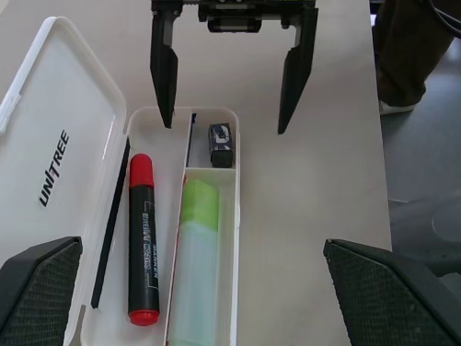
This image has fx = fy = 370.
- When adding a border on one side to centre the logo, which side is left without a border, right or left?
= right
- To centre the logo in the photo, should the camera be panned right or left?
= left
